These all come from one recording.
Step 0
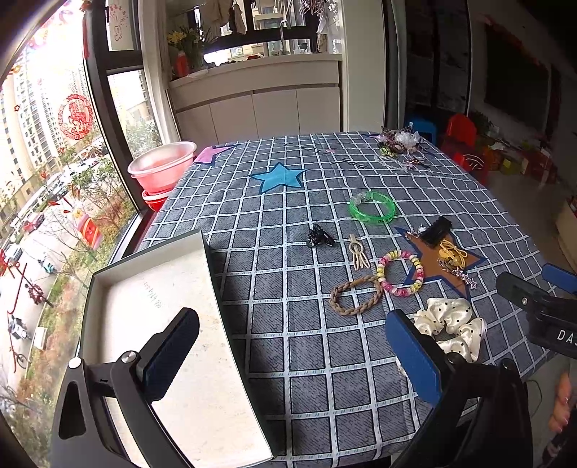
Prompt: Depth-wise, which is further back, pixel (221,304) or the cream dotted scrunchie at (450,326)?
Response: Pixel (221,304), by depth.

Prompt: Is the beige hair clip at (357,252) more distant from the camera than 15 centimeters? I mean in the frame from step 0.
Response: Yep.

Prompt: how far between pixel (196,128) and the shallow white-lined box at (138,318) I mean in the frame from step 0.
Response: 147.1 centimeters or so.

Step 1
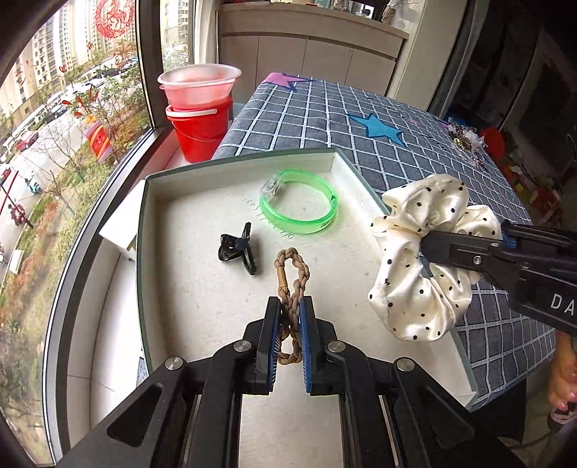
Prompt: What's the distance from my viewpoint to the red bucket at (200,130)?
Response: Depth: 86.9 centimeters.

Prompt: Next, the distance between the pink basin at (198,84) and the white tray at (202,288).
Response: ~90.3 centimeters

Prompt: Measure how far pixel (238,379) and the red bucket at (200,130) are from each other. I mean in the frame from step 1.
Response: It's about 107.1 centimeters.

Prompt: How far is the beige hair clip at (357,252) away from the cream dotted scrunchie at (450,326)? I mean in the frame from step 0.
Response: I'd say 15.2 centimeters.

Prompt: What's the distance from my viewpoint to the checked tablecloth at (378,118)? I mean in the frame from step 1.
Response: Roughly 39.5 centimeters.

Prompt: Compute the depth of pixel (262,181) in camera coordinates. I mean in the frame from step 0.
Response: The depth is 44.0 centimeters.

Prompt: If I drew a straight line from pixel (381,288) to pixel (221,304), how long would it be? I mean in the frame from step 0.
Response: About 18.6 centimeters.

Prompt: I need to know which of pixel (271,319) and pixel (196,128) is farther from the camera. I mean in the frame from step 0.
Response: I'd go with pixel (196,128).

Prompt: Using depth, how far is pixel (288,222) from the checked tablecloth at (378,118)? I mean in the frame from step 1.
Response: My estimate is 37.8 centimeters.

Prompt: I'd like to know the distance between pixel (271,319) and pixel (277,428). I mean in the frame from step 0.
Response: Around 11.9 centimeters.

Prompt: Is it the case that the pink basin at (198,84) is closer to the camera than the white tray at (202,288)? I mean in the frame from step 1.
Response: Nope.

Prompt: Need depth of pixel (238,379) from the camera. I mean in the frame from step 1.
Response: The depth is 6.4 centimeters.

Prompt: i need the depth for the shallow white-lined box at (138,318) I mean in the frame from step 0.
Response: Looks like 22.9 centimeters.

